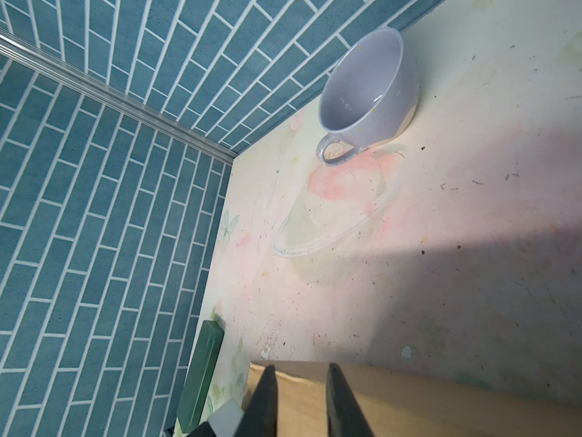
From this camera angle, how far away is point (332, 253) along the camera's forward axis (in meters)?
0.359

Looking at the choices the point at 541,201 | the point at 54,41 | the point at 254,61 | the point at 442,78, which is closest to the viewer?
the point at 541,201

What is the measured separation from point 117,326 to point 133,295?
2.83 inches

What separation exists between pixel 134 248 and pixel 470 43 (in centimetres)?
74.9

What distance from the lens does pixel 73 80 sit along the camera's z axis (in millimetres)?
625

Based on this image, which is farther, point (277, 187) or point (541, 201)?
point (277, 187)

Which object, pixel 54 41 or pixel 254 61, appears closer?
pixel 254 61

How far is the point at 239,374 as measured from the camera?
17.78 inches

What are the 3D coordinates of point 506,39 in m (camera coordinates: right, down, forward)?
(0.218, -0.169, 0.260)

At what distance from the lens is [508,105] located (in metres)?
0.239

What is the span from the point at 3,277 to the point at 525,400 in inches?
31.79

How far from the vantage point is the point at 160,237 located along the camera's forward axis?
699 millimetres

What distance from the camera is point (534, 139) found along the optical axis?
0.705 feet

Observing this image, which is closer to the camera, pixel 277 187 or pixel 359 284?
pixel 359 284

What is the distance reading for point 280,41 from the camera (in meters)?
0.468

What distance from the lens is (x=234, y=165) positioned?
78.3 centimetres

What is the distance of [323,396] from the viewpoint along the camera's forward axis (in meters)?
0.146

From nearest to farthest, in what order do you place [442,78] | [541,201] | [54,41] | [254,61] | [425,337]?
[541,201] → [425,337] → [442,78] → [254,61] → [54,41]

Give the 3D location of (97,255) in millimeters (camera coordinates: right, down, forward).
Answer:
(-453, 83, 610)

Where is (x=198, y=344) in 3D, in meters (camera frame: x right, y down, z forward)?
(-0.204, 0.263, 0.559)

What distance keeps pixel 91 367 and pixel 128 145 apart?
19.92 inches

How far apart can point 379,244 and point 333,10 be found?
347mm

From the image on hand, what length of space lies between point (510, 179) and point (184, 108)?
0.704 meters
